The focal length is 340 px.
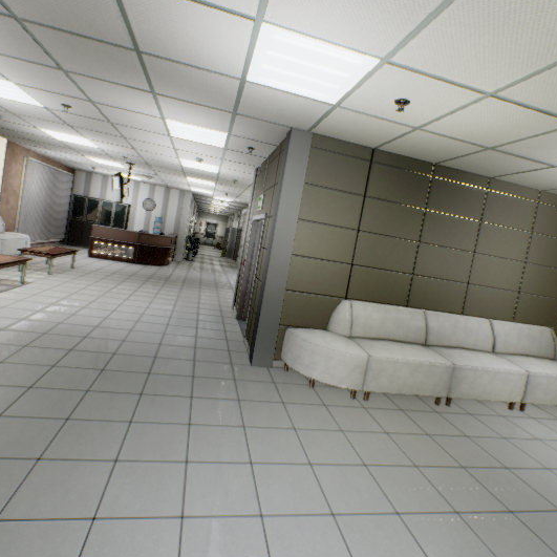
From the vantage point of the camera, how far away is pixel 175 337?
5348 mm

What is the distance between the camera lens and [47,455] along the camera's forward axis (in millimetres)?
2460

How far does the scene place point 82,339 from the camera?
15.1ft

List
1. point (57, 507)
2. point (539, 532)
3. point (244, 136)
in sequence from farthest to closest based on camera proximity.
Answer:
1. point (244, 136)
2. point (539, 532)
3. point (57, 507)

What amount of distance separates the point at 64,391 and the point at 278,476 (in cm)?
218

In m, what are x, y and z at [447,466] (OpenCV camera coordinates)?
(1.55, 1.71, 3.20)

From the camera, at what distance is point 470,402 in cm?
483

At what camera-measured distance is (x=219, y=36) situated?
8.33 ft

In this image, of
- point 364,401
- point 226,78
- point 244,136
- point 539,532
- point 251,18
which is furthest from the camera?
point 244,136

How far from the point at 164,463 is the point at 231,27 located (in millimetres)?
3297

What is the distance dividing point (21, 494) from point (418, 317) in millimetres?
4715

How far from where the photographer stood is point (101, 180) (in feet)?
48.1

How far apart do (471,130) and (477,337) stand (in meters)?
3.17

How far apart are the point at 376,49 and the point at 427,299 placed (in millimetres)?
3812

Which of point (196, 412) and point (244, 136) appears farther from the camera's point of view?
point (244, 136)

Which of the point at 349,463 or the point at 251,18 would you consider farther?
the point at 349,463

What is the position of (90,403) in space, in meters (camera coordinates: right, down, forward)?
(-1.73, 1.14, 3.18)

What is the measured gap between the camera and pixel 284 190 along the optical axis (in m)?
4.46

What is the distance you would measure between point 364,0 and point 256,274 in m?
4.04

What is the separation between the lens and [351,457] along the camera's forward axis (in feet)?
10.1

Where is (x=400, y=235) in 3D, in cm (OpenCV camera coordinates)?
(181, -65, 496)

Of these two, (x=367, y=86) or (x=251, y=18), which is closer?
(x=251, y=18)

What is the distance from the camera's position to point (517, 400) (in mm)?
4755
